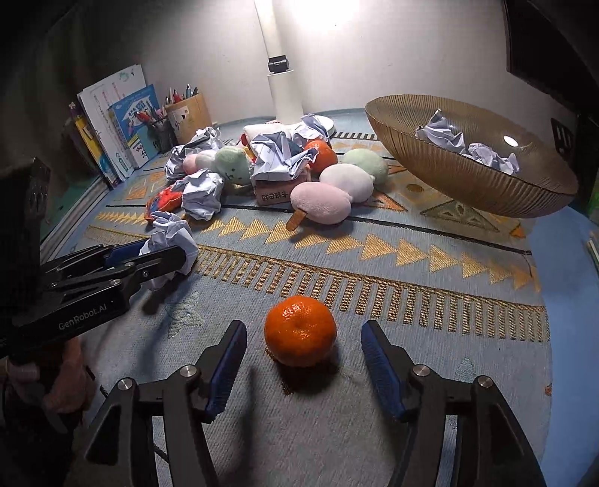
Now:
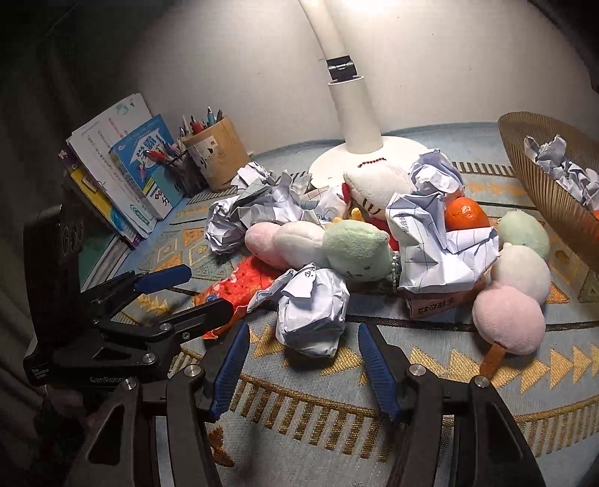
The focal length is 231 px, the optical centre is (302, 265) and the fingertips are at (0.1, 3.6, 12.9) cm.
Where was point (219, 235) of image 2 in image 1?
[172, 167]
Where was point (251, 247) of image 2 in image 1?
[185, 167]
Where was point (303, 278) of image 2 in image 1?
[199, 172]
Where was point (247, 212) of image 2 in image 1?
[190, 152]
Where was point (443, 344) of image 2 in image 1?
[275, 218]
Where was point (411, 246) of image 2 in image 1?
[257, 157]
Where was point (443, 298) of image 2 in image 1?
[275, 188]
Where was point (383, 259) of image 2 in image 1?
[242, 165]
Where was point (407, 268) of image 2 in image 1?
[254, 169]
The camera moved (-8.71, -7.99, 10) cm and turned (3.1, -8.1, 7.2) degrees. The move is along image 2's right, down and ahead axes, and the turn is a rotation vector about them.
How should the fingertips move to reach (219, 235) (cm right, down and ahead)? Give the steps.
Match in image 1: (172, 167)
Lens distortion: too large to triangulate
Depth by eye ~ 22.9 cm
Right of the camera ~ -8.6 cm
Down from the camera ~ -3.2 cm
Offset = (right, down, depth) - fingertips = (-8.6, -3.2, 22.9) - (0.1, 3.6, 12.9) = (-8.7, -6.8, 10.0) cm
Is that point where the fingertips would close? no
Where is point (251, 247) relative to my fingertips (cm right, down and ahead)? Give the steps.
Match in image 1: (185, 167)
Lens distortion: too large to triangulate
Depth by eye ~ 17.5 cm
Right of the camera = (x - centre x) * depth / focal length = (251 - 302) * 17.5 / 231 = -3.9 cm
Down from the camera = (y - centre y) * depth / focal length = (247 - 265) * 17.5 / 231 = -1.4 cm
Offset = (right, down, depth) - fingertips = (-3.9, -1.4, 17.5) - (0.1, 3.6, 12.9) = (-4.0, -5.0, 4.6) cm
Is that point where the fingertips would close? no
